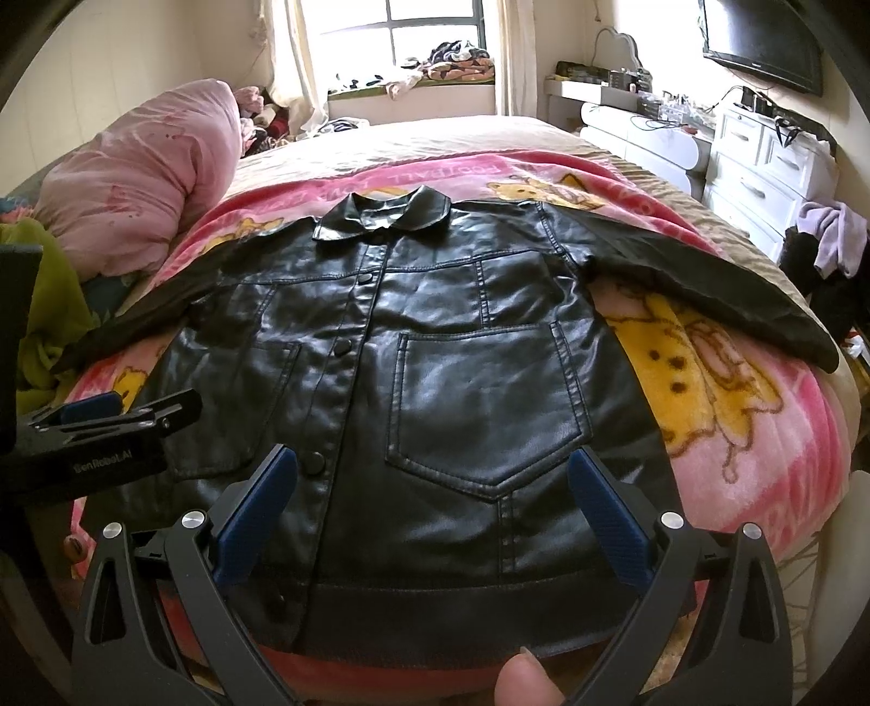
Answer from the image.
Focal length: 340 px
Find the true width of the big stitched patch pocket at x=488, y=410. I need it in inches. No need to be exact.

5 in

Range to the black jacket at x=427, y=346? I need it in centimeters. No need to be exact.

27 cm

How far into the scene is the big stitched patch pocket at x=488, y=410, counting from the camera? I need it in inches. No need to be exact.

9 in

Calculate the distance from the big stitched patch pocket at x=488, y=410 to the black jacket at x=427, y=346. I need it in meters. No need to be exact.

0.08 m

